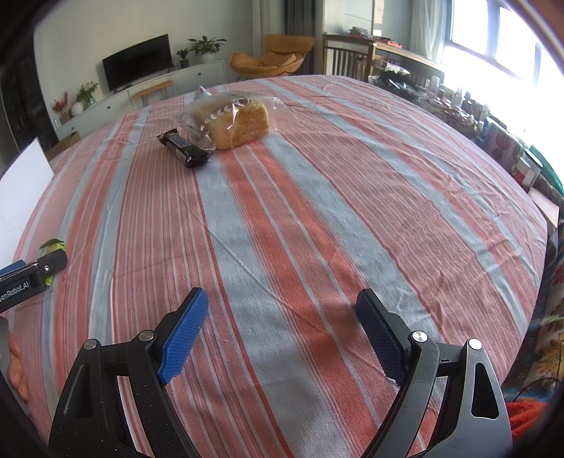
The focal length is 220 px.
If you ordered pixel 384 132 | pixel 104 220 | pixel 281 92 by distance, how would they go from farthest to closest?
pixel 281 92
pixel 384 132
pixel 104 220

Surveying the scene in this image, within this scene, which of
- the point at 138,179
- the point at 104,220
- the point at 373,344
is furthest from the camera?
the point at 138,179

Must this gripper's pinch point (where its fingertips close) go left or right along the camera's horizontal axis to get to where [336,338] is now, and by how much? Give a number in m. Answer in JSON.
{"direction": "right", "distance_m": 0.029}

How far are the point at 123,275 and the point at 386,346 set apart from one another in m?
0.17

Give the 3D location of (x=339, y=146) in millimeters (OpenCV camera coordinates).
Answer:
(68, -99, 227)

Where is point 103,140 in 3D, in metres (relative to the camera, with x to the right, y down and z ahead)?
(-0.358, -0.190, 0.306)

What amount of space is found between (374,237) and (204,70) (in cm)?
278.2

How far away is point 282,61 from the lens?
1441mm

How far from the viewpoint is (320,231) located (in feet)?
0.49

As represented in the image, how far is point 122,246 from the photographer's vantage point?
14.3 centimetres

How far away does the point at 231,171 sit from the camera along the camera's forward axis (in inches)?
7.76

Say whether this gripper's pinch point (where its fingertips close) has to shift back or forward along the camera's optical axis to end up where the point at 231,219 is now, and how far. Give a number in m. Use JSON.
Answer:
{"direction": "forward", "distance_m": 0.030}

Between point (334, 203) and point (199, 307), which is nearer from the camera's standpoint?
point (199, 307)

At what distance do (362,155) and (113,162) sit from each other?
1.094ft

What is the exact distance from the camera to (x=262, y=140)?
23.6cm

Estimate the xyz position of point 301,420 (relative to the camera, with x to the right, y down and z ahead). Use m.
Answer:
(0.011, 0.090, 0.076)

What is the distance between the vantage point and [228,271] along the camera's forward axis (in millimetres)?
131

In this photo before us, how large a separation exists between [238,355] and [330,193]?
0.14 metres

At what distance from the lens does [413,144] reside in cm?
24.5

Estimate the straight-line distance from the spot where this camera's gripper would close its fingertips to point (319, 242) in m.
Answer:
0.04

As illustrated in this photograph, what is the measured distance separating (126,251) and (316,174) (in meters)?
0.17

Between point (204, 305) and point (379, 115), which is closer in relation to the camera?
point (204, 305)

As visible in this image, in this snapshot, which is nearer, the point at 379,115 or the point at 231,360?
the point at 231,360

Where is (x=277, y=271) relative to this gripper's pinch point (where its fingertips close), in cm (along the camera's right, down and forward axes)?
(-0.2, -1.4, 0.2)

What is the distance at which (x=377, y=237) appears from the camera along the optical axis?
0.477 ft

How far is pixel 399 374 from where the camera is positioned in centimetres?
5.7

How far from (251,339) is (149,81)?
2.83 metres
